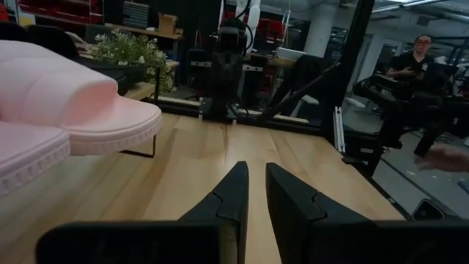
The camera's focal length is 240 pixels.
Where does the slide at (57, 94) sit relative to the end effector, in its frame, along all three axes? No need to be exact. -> Left 13 centimetres, then up 3 centimetres, then forward 6 centimetres
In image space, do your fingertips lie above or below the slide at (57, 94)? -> Below
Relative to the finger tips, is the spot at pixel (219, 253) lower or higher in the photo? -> Lower
